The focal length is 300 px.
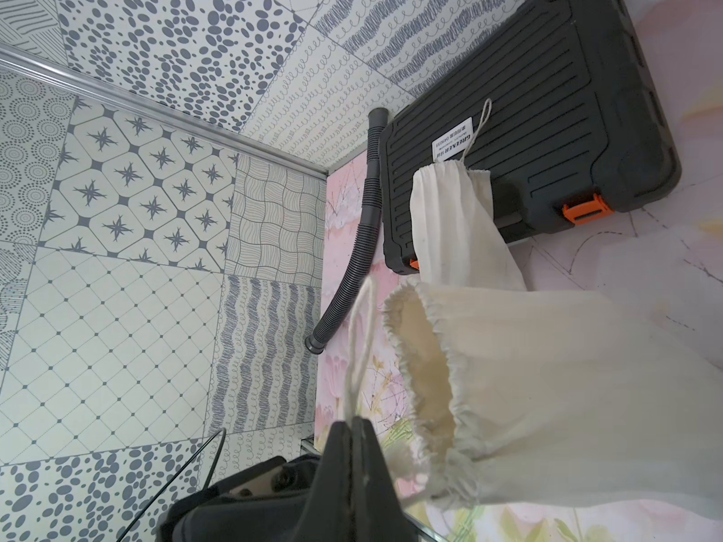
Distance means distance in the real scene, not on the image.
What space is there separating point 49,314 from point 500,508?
801 mm

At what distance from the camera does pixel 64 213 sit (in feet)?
1.852

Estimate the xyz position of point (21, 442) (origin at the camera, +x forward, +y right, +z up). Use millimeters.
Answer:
(499, -585, -275)

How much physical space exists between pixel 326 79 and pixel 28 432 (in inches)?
31.79

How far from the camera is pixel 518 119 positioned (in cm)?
38.2

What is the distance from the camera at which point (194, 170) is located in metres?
0.728

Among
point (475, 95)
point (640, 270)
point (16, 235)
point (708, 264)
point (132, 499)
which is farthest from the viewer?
point (132, 499)

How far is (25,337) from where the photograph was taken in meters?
0.514

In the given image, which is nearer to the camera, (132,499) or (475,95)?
(475,95)

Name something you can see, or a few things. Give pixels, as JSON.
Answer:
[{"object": "cord", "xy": [361, 338]}]

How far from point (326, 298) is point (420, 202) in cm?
49.6

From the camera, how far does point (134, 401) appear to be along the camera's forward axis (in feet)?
1.985

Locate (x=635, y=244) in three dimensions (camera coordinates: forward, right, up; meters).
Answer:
(0.343, 0.297, 0.027)

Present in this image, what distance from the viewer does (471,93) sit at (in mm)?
440

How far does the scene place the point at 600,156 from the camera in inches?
12.14

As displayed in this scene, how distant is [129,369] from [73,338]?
0.361 ft

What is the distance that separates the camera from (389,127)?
1.892 ft

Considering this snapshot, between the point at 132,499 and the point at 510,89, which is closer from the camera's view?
the point at 510,89
